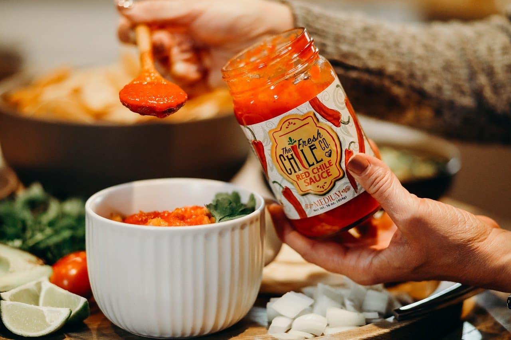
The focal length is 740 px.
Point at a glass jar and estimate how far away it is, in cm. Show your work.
Position in the image: (300, 130)
Opposite edges: (264, 40), (340, 228)
Apparent size = sqrt((340 - 264)^2 + (228 - 40)^2) = 203 px
Real size: about 13.2 cm
Depth = focal length * real size / apparent size = 740 * 13.2 / 203 = 48.1 cm
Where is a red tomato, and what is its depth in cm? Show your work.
Position in the image: (72, 274)
Opposite edges: (64, 256), (84, 297)
Apparent size = sqrt((84 - 64)^2 + (297 - 256)^2) = 46 px
Real size: about 3.2 cm
Depth = focal length * real size / apparent size = 740 * 3.2 / 46 = 51.5 cm
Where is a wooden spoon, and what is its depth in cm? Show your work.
Position in the image: (151, 85)
Opposite edges: (136, 26), (159, 117)
Apparent size = sqrt((159 - 136)^2 + (117 - 26)^2) = 94 px
Real size: about 6.1 cm
Depth = focal length * real size / apparent size = 740 * 6.1 / 94 = 48.0 cm
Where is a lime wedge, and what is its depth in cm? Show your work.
Position in the image: (64, 301)
Opposite edges: (41, 289), (88, 314)
Apparent size = sqrt((88 - 41)^2 + (314 - 289)^2) = 53 px
Real size: about 3.5 cm
Depth = focal length * real size / apparent size = 740 * 3.5 / 53 = 48.9 cm
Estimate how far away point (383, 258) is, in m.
0.495
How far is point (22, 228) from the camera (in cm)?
57.5
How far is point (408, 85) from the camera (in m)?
0.735
